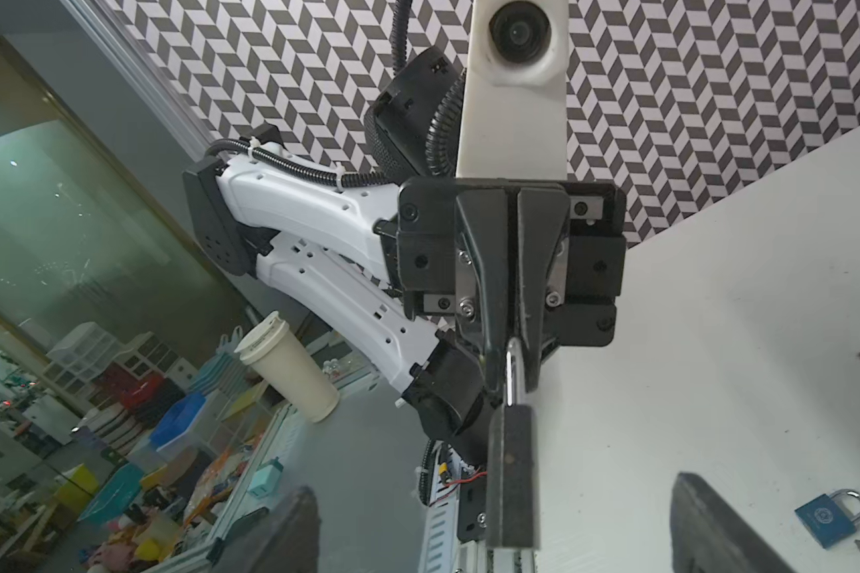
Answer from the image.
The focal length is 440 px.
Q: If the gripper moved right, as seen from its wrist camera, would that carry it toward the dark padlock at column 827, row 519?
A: yes
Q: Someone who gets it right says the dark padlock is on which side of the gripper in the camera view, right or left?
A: right
